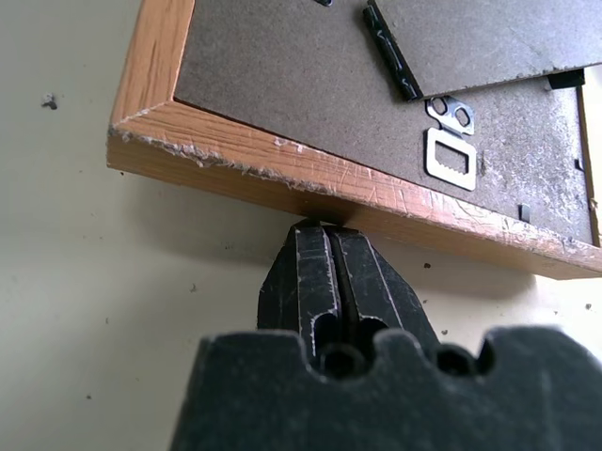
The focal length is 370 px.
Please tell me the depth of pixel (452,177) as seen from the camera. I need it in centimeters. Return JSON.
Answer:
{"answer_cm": 11.8}
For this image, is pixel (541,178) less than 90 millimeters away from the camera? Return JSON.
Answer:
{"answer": false}
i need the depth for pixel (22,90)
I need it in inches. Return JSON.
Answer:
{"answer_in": 3.7}
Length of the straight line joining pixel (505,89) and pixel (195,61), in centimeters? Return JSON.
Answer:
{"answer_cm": 13.0}
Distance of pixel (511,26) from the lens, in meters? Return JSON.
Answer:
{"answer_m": 0.148}
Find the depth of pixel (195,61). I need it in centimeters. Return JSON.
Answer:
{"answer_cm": 7.9}
